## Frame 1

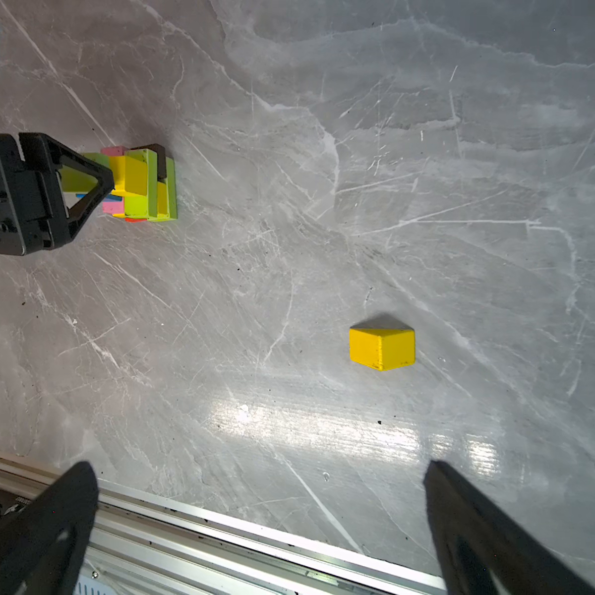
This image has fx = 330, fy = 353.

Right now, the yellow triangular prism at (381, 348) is 21 cm from the gripper tips.
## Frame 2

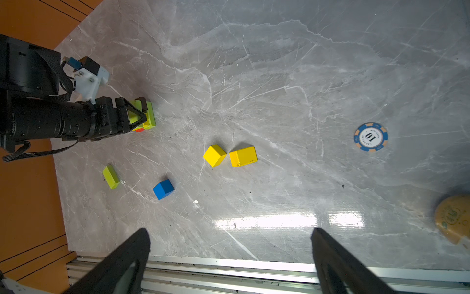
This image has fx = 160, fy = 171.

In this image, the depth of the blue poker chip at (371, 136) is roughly 25 cm.
